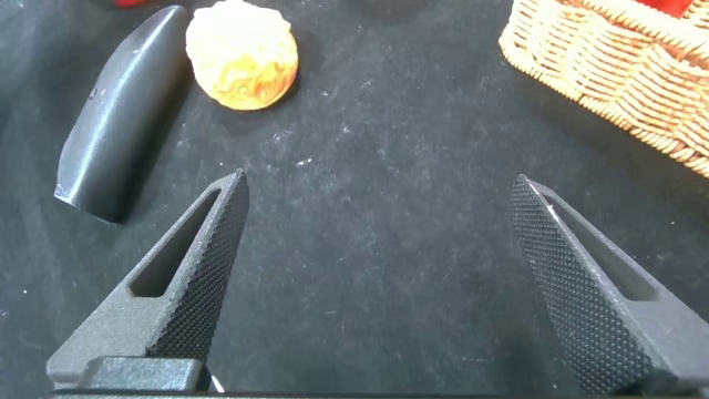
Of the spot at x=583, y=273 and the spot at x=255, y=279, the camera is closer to the spot at x=583, y=273.
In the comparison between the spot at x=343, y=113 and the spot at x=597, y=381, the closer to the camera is the spot at x=597, y=381.
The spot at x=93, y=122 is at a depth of 257 millimeters.
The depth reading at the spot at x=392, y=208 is 220 millimeters.
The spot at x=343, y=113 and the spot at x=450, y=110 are 72 millimeters apart.
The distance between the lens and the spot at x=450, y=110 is 234 millimeters.
